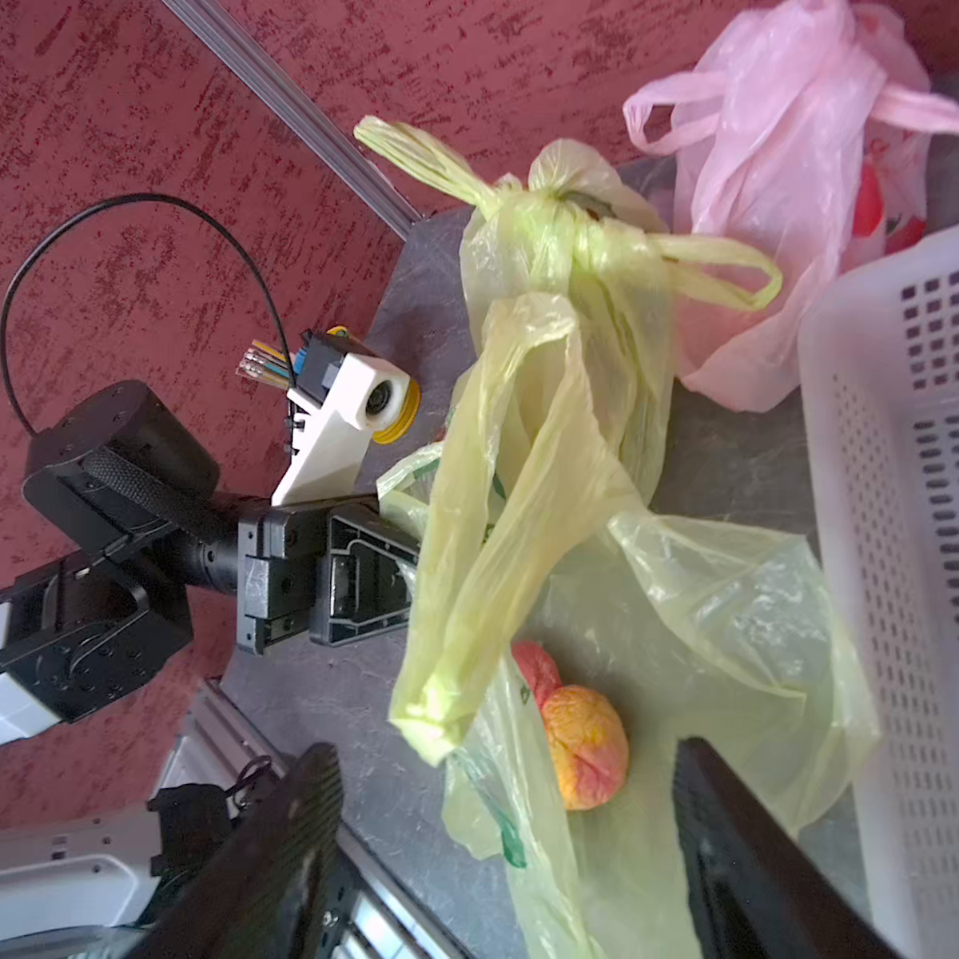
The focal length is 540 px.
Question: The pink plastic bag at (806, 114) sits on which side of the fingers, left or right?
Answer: right

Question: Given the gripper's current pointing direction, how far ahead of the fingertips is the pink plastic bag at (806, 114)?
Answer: Approximately 274 mm.

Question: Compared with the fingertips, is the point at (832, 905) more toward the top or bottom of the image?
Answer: Bottom.

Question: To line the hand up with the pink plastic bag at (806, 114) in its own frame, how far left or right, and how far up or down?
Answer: 162 mm to the right / 118 mm up.

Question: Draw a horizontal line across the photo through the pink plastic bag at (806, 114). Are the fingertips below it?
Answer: Yes.

